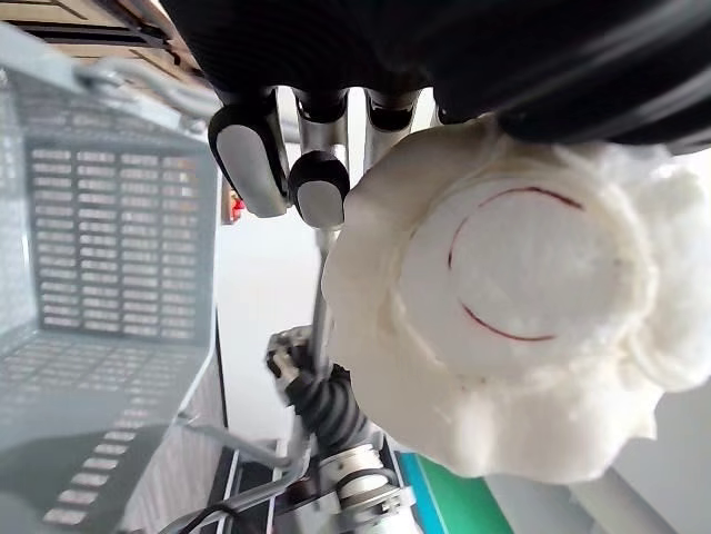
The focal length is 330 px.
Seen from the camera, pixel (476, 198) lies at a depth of 64 mm.
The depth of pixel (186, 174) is 338 mm.
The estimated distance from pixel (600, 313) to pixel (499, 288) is 18 mm.
